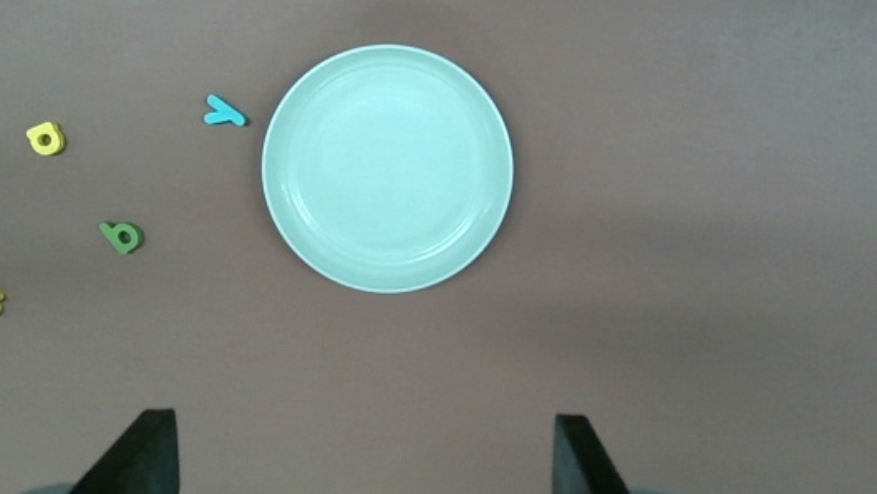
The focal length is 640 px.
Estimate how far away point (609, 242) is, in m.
0.541
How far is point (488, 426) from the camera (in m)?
0.575
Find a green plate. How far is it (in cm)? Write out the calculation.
Location: (385, 168)
Endpoints: (261, 169), (514, 169)
Size in the image = 514 - 261 = 253 px
Actual size ≈ 20.1 cm
Depth = focal length × actual size / size in the image = 640 × 20.1 / 253 = 50.8 cm
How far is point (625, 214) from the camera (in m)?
0.536
